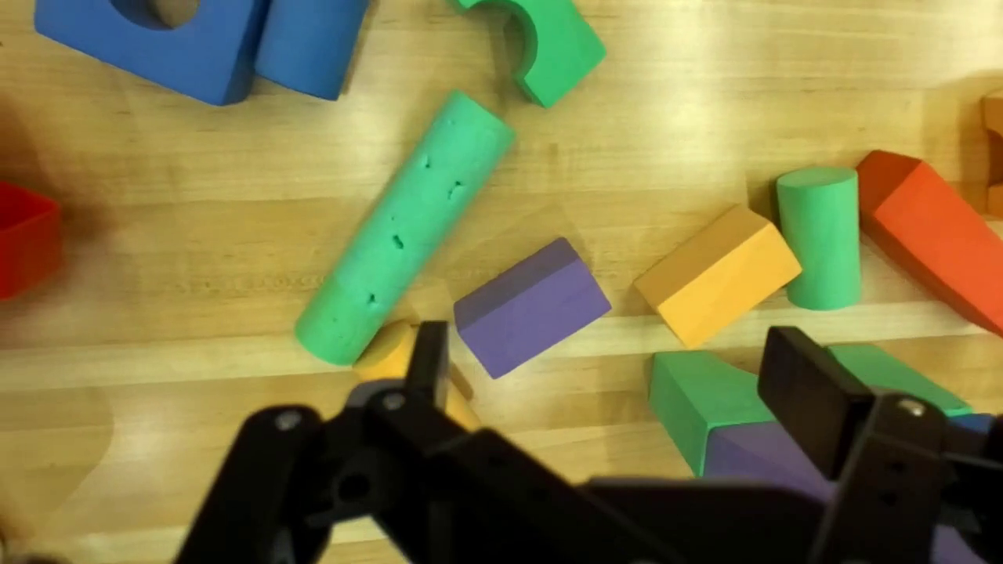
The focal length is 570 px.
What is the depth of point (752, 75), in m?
0.305
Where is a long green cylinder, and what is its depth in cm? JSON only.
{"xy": [408, 227], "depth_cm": 27.5}
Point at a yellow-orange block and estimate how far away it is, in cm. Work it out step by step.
Pixel: (721, 275)
Edges: (660, 317), (779, 231)
Span in pixels = sqrt((779 - 660)**2 + (317 - 231)**2) = 147 px
True span ~ 7.4 cm
Distance = focal length * true span / span in pixels = 570 * 7.4 / 147 = 28.7 cm
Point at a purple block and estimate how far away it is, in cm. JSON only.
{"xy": [533, 309], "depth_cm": 29.5}
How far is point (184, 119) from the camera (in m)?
0.282
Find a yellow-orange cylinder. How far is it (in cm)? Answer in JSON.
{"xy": [390, 349], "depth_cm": 30.3}
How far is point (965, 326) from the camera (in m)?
0.377
